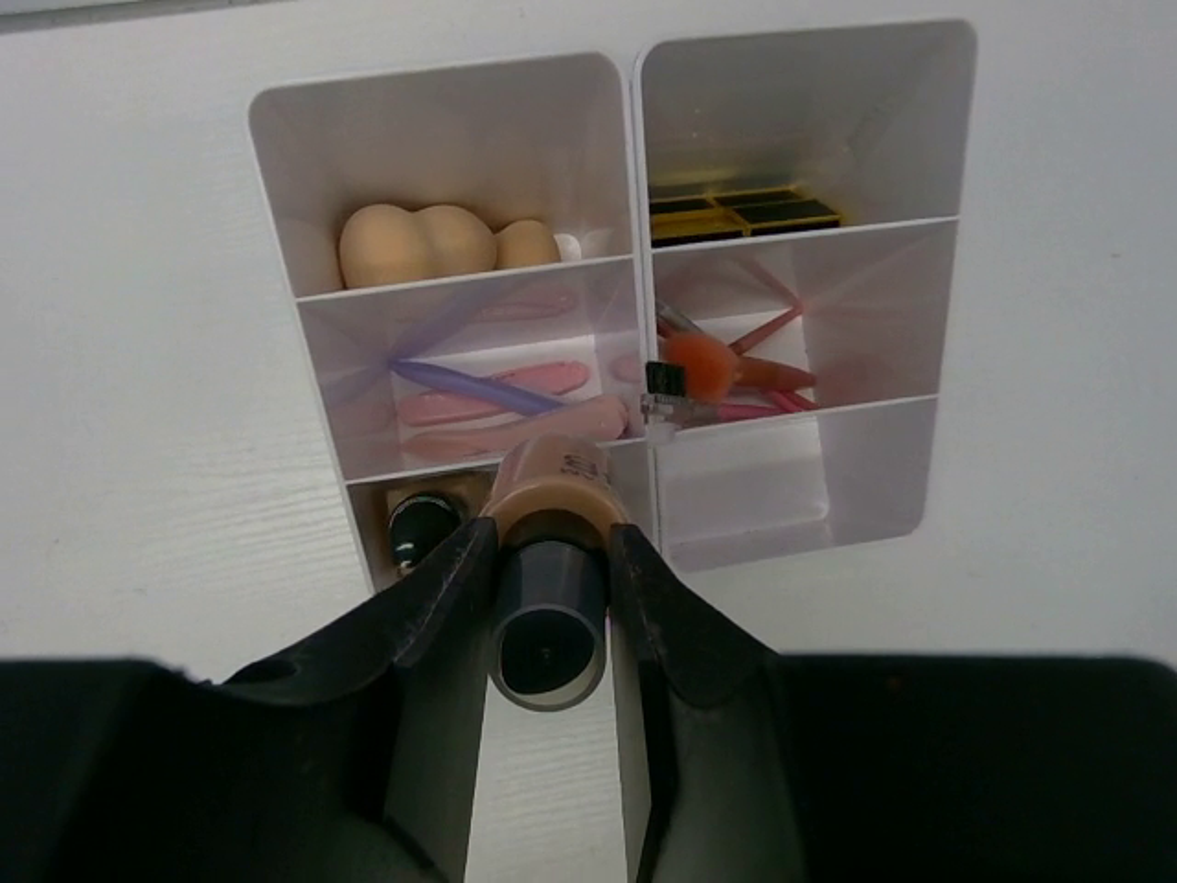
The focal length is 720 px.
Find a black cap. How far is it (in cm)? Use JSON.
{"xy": [547, 631], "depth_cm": 11.4}
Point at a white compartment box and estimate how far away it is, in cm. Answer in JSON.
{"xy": [791, 525], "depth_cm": 31.2}
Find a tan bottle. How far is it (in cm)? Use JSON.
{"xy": [556, 493], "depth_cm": 14.4}
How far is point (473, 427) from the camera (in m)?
0.290
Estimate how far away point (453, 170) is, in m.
0.227
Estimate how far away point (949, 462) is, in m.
0.321
